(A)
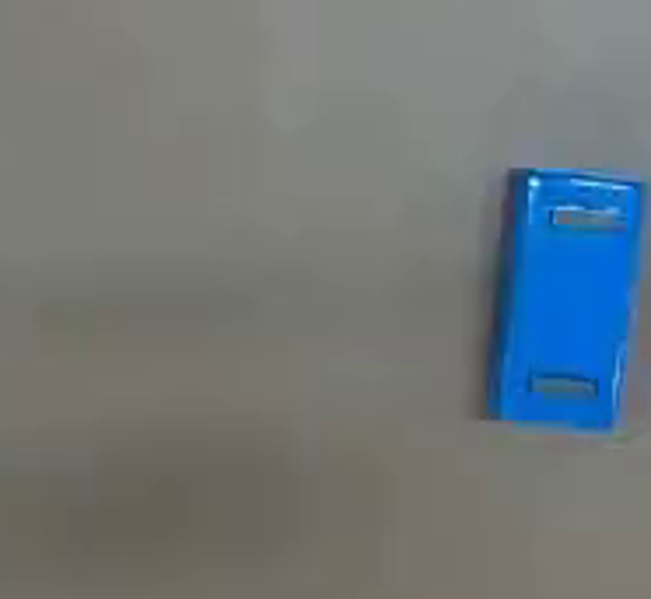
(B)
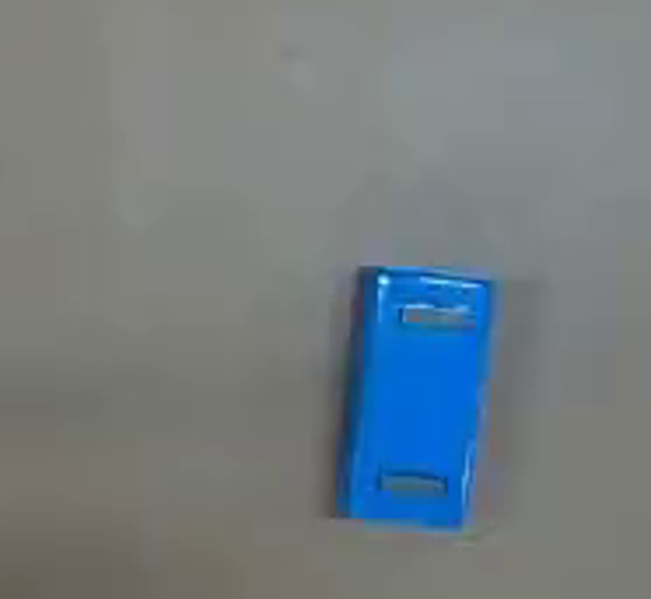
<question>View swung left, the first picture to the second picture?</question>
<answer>no</answer>
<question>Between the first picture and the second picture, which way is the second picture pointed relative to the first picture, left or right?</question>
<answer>right</answer>
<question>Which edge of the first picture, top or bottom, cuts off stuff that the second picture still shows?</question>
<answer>top</answer>
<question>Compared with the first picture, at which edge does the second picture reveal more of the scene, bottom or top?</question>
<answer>top</answer>
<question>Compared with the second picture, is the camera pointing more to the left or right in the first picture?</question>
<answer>left</answer>
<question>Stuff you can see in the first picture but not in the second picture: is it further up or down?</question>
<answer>down</answer>
